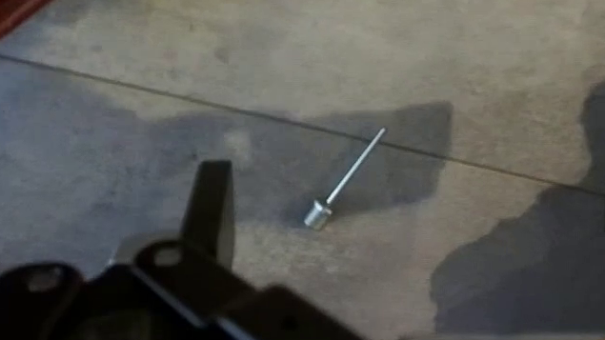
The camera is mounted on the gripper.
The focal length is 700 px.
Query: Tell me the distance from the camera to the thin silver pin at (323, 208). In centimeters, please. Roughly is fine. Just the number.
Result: 22
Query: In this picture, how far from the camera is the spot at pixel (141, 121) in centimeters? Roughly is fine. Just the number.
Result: 20
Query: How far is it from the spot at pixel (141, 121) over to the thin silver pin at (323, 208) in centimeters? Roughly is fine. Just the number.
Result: 6
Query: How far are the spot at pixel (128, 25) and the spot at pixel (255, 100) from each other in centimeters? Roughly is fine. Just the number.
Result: 4
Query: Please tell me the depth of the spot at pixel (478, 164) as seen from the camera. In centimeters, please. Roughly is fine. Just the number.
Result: 22
